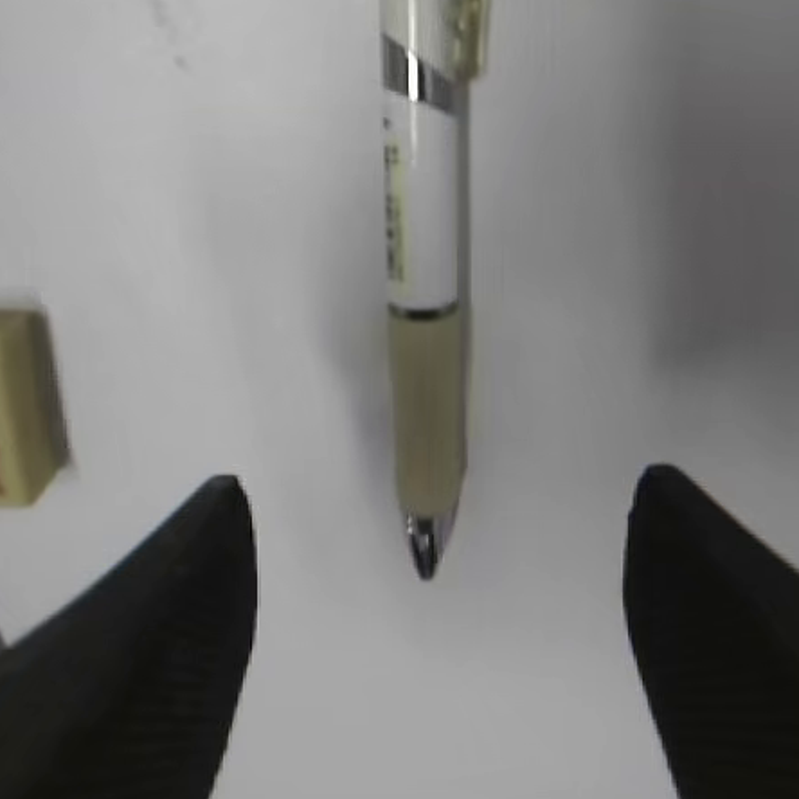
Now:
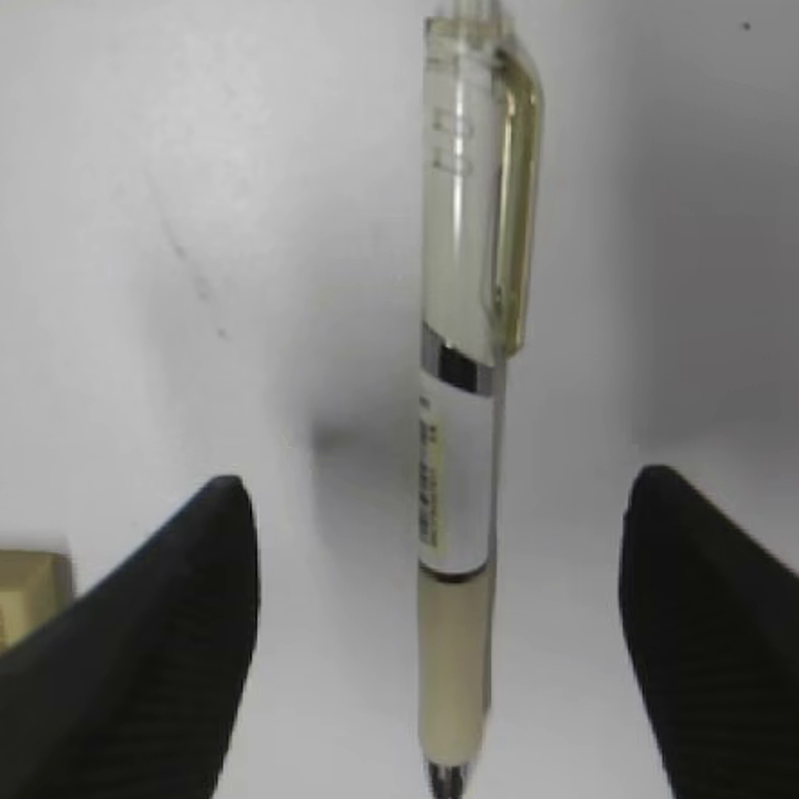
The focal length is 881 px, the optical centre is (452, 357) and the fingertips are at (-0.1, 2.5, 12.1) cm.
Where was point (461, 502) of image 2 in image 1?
[427, 229]
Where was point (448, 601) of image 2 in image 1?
[419, 338]
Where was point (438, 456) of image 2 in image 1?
[401, 181]
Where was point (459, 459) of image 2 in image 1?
[424, 181]
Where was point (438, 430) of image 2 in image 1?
[400, 152]
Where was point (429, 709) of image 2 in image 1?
[404, 454]
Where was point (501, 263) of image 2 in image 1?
out of view
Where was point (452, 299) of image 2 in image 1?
[411, 6]
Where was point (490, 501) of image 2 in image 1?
[459, 233]
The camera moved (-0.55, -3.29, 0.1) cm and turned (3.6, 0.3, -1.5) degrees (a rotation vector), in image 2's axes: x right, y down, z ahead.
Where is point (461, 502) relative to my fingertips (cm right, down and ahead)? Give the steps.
Same point in image 1: (427, 229)
Lens distortion: small
With the camera's turn undone = (427, 229) rotated by (-3.6, -0.3, 1.5) degrees = (425, 284)
Disparity in y = 284 - 502 = -218 px
Pixels from centre = 284 - 357 = -73 px
Depth = (focal length * move down - pixels from centre * move ahead) / disparity = (881 * (-3.29) - (-73) * 0.1) / (-218) = (-2898.49 - (-7.3)) / (-218) = -2891.19 / (-218) = 13.3 cm
Right of the camera = (x - centre x) * depth / focal length = (461 - 452) * 13.3 / 881 = 0.1 cm
Down from the camera = (y - centre y) * depth / focal length = (502 - 357) * 13.3 / 881 = 2.2 cm
Offset = (right, down, depth) - fingertips = (0.1, 2.2, 13.3) - (-0.1, 2.5, 12.1) = (0.2, -0.3, 1.2) cm
Between the fingers? maybe
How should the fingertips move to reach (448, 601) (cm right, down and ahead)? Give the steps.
Same point in image 1: (419, 338)
Lens distortion: small
With the camera's turn undone = (419, 338) rotated by (-3.6, -0.3, 1.5) degrees = (414, 392)
Disparity in y = 392 - 601 = -209 px
Pixels from centre = 392 - 357 = 35 px
Depth = (focal length * move down - pixels from centre * move ahead) / disparity = (881 * (-3.29) - 35 * 0.1) / (-209) = (-2898.49 - 3.5) / (-209) = -2901.99 / (-209) = 13.9 cm
Right of the camera = (x - centre x) * depth / focal length = (448 - 452) * 13.9 / 881 = -0.1 cm
Down from the camera = (y - centre y) * depth / focal length = (601 - 357) * 13.9 / 881 = 3.8 cm
Offset = (right, down, depth) - fingertips = (-0.1, 3.8, 13.9) - (-0.1, 2.5, 12.1) = (0.0, 1.3, 1.8) cm
Between the fingers? no
